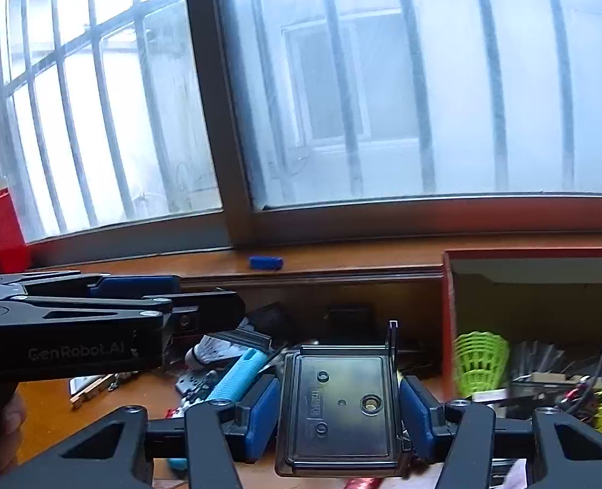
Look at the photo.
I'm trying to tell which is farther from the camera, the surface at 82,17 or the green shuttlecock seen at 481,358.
The surface at 82,17
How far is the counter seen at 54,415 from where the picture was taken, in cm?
Roughly 41.6 cm
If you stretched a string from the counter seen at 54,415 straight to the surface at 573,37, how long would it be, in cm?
Roughly 91.2 cm
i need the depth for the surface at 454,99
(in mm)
Roughly 561 mm
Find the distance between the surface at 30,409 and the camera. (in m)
Roughly 0.434 m
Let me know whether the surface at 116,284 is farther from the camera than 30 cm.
No
